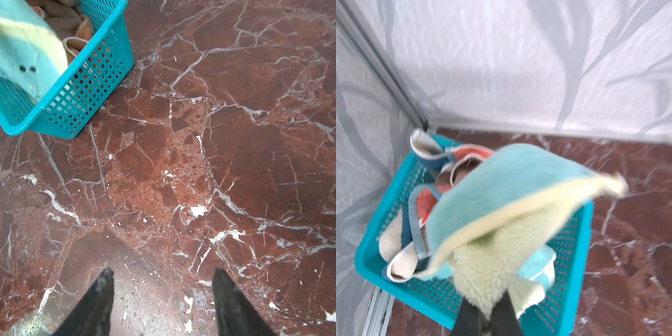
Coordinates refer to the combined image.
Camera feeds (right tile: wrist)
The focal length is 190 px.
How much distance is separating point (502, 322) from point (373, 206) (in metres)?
0.448

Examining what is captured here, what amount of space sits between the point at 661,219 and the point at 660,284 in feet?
0.384

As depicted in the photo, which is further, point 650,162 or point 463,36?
point 650,162

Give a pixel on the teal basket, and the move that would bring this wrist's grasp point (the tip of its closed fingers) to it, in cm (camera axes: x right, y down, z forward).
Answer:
(407,293), offset (-14.2, 13.2, 18.9)

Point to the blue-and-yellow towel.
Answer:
[511,198]

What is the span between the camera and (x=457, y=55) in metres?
0.352

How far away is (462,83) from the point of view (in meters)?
0.410

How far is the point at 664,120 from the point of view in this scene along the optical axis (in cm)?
47.3

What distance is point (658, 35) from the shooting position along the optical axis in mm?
306

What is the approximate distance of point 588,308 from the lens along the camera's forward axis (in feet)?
1.206

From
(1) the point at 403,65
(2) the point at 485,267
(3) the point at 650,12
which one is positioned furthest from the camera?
(1) the point at 403,65

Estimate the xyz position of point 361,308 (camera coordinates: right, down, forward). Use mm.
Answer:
(-314, 290, 391)

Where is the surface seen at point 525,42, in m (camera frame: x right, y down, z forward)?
(0.034, -0.200, 0.323)

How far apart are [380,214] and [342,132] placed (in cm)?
15.1

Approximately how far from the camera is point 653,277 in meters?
0.385

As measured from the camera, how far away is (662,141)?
0.486 m

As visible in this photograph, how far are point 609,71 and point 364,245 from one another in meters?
0.530

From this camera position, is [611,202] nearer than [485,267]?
No

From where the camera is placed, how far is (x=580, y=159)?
470 mm
